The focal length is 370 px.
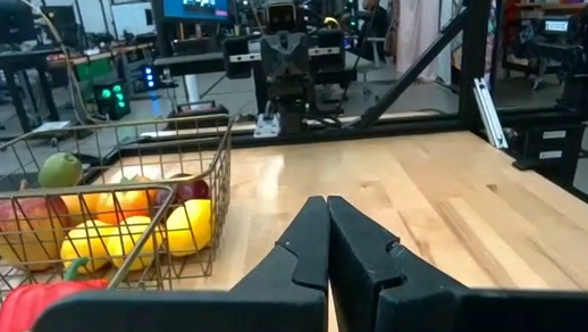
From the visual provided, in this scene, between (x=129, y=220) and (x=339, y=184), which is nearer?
(x=129, y=220)

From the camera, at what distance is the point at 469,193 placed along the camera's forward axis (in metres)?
0.462

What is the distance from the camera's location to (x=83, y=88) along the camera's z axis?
2.858 meters

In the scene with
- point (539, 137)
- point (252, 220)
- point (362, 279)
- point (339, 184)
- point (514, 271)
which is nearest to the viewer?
point (362, 279)

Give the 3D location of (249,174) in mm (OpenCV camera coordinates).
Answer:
(-69, 13, 563)

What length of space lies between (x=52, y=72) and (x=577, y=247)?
3.352 meters

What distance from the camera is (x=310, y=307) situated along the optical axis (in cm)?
3.5

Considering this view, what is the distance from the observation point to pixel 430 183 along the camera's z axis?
0.494m

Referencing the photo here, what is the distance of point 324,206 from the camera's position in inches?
3.87

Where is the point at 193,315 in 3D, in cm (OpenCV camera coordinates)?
(-1.0, 1.4, 3.5)

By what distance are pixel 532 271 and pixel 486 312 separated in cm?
36.3

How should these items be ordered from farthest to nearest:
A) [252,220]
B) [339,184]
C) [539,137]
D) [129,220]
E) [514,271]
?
[539,137] → [339,184] → [252,220] → [129,220] → [514,271]

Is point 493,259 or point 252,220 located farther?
point 252,220

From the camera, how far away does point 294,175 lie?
0.547m

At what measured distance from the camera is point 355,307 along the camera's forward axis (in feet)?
0.248

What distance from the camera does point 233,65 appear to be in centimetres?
57.9

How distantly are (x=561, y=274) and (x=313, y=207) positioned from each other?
0.332 m

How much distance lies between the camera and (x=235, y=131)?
0.727 m

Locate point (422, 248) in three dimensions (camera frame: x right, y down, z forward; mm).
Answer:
(129, 82, 371)

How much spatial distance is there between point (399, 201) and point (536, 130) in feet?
1.177

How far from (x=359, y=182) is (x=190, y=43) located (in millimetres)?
711

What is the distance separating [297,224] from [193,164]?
1.828 feet
